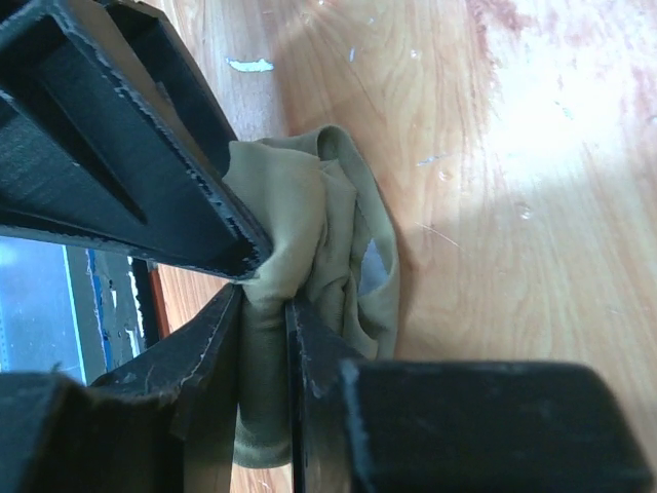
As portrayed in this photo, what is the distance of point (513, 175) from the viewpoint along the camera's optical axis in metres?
0.114

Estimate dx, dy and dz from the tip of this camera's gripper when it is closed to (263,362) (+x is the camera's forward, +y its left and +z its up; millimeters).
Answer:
(-22, -3, -16)

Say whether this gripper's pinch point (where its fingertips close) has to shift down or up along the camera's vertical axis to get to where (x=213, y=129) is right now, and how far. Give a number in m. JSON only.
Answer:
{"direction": "up", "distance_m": 0.060}

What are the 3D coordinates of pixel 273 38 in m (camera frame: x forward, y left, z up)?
(0.169, 0.022, 0.081)

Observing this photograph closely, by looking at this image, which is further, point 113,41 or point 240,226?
point 240,226

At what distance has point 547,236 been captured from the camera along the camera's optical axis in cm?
11.0

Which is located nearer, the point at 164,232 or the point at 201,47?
the point at 164,232

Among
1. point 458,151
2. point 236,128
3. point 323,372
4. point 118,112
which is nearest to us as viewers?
point 323,372

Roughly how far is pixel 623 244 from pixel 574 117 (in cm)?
3.0

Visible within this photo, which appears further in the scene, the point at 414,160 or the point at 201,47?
the point at 201,47

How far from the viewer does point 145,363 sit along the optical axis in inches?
3.23

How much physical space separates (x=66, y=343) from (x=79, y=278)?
3.06 inches

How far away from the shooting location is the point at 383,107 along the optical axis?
0.453ft

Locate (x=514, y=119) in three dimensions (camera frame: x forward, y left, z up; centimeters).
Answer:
(11.3, -4.6, 3.1)

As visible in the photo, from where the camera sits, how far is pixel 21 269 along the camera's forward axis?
47.0 cm

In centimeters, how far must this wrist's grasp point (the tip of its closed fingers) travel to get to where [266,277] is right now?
2.6

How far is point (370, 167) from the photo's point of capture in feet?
0.470

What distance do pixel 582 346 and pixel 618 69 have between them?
0.200 ft

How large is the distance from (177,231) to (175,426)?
62 millimetres

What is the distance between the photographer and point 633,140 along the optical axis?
0.322 ft

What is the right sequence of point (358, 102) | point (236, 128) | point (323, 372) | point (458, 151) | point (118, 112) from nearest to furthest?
point (323, 372), point (118, 112), point (458, 151), point (358, 102), point (236, 128)

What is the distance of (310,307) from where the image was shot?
123mm

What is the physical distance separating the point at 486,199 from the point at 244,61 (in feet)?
0.387

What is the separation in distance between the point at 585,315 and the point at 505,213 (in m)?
0.030

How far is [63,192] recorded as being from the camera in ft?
0.346

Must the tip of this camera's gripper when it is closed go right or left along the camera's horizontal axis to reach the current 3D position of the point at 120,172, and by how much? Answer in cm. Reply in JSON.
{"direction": "left", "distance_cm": 3.1}

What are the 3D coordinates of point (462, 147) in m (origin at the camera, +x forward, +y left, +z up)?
(0.123, -0.036, 0.027)
